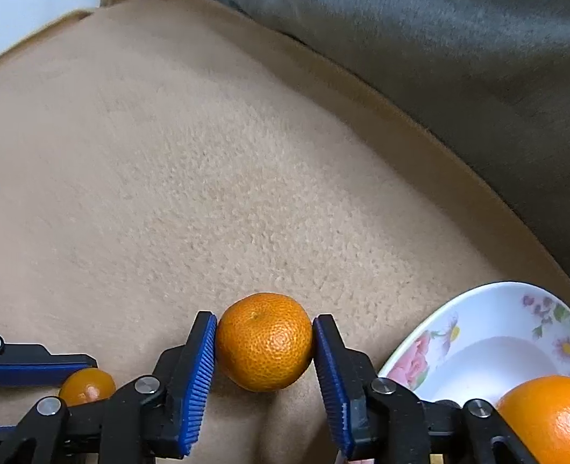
Operator: How far off is the mandarin located at (x=265, y=342) from whoever took this picture?
Robot: 103 mm
Operator: Which sits closer to the camera, the spot at (x=15, y=191) or the spot at (x=38, y=281), in this frame?
Robot: the spot at (x=38, y=281)
Operator: How far away does the spot at (x=280, y=82) sit from the point where this was shot?
Robot: 210 mm
Operator: Is the gap between the camera and the spot at (x=84, y=186) smaller than 100 mm? Reply YES or NO.
Robot: NO
Operator: Find the distance between the spot at (x=476, y=2) and the camera.
Robot: 106 mm
